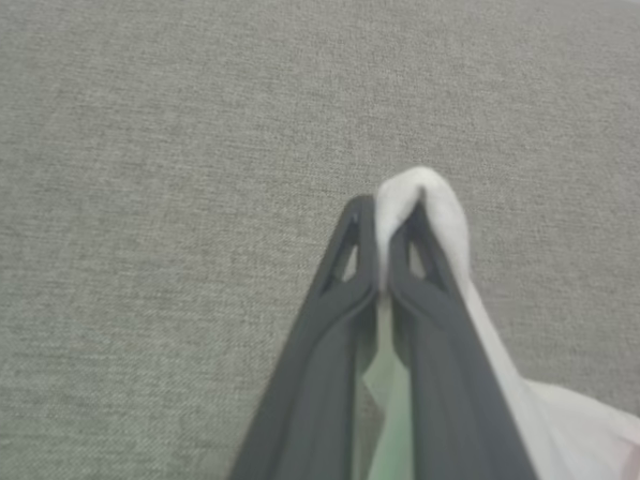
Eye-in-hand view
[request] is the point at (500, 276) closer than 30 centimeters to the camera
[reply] Yep.
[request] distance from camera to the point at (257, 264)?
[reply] ~17.3 centimeters.
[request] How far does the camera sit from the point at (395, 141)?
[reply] ~20.8 centimeters.
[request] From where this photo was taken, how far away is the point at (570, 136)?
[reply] ~22.2 centimeters.
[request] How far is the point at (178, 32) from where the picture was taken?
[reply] ~23.9 centimeters.
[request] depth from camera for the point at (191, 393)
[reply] ~15.1 centimeters.
